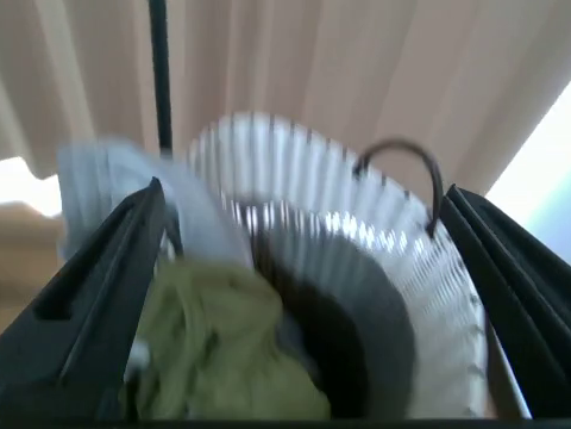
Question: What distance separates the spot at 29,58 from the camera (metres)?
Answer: I'd estimate 0.748 metres.

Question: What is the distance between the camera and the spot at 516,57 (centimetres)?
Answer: Its depth is about 77.3 centimetres.

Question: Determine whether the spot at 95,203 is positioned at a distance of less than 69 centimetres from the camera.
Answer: yes

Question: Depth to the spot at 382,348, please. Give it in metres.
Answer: That's 0.582 metres.

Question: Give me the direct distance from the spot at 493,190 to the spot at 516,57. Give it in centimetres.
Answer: Roughly 27.8 centimetres.

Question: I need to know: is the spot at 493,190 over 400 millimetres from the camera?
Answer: yes

